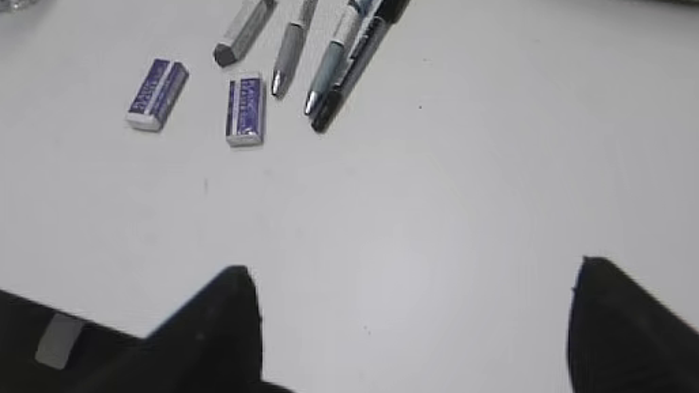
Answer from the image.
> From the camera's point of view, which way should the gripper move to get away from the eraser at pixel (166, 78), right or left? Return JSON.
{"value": "right"}
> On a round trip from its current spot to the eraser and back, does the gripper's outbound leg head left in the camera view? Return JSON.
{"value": "yes"}
